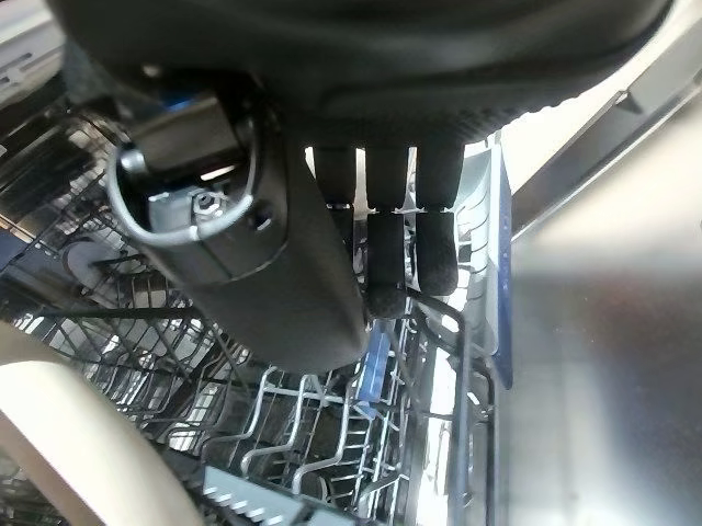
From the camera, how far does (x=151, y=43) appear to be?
44 millimetres

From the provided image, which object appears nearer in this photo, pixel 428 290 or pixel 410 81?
pixel 410 81

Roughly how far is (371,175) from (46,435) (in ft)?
0.552

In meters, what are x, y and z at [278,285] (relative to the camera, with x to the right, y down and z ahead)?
(-0.013, 0.002, 0.064)

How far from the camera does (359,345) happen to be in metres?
0.108

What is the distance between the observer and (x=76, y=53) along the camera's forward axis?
1.72 inches

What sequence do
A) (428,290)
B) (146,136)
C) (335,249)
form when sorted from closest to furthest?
(146,136), (335,249), (428,290)

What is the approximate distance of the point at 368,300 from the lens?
130mm

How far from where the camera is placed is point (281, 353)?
0.088m

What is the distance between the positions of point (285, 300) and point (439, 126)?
0.170ft

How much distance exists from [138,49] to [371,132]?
48 mm

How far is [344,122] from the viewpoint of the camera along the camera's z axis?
0.071m

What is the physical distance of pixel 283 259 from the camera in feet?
0.195

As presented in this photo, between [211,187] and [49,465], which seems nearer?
[211,187]

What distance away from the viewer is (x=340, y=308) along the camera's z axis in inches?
3.33

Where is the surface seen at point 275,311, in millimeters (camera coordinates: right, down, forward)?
(-16, 8, 72)

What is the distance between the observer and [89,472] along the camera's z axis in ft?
0.450

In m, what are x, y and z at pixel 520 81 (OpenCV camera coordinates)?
(0.027, -0.031, 0.053)

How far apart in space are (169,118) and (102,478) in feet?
0.520

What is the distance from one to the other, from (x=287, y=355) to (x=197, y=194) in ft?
0.165

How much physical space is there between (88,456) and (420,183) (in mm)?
175

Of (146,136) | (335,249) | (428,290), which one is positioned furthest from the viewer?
(428,290)

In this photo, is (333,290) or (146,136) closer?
(146,136)
